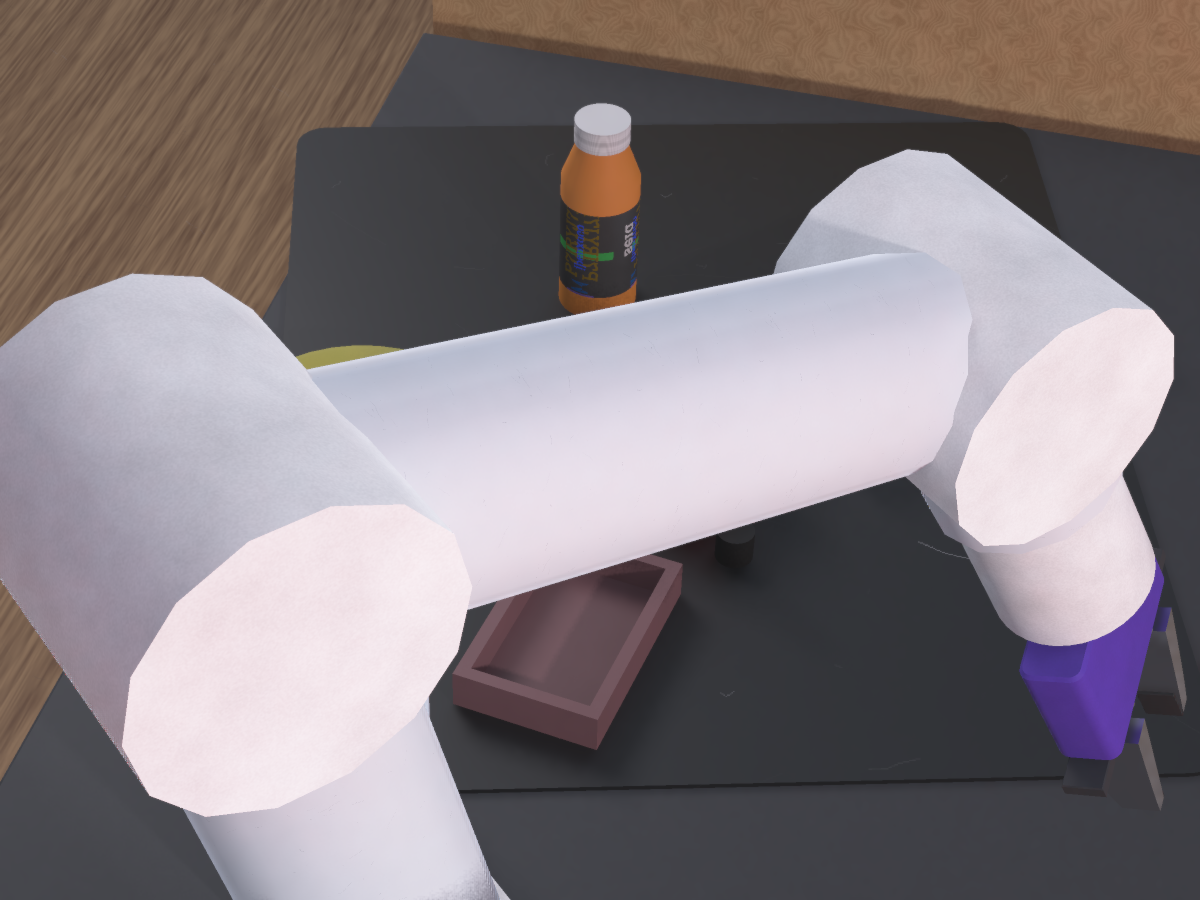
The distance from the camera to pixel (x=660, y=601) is 1174 mm.
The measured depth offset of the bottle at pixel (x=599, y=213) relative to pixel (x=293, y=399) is 727 mm.
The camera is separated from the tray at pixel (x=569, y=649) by 1173 mm.
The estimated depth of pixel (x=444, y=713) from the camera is 1145 mm.
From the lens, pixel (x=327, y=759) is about 606 mm away.
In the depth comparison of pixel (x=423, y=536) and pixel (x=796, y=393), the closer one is pixel (x=423, y=536).
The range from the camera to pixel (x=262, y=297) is 2759 mm.
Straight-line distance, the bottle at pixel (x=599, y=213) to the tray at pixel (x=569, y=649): 264 mm.
